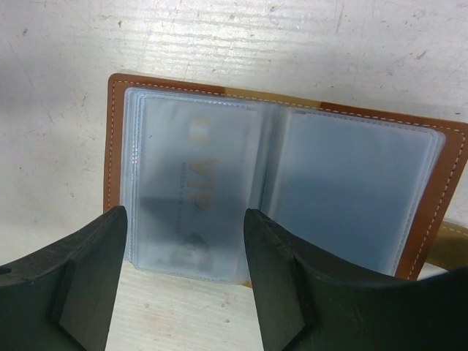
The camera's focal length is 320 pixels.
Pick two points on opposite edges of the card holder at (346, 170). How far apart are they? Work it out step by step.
Physical size ≈ 16.8 cm
Opposite edges: (105, 167), (443, 216)
Size in pixels = sqrt((443 - 105)^2 + (216 - 167)^2) = 342 px
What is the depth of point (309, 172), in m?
0.142
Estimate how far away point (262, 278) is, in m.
0.112
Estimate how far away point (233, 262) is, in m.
0.163
